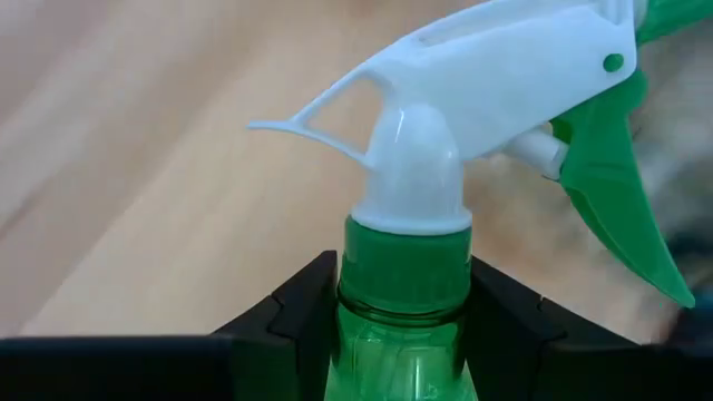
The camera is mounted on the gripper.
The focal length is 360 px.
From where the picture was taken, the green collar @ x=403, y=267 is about 0.075 meters away.
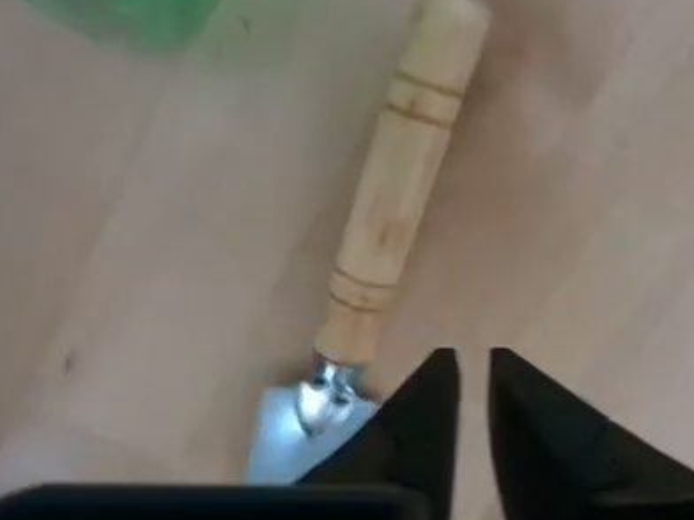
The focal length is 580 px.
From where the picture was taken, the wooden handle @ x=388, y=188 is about 0.137 meters away.
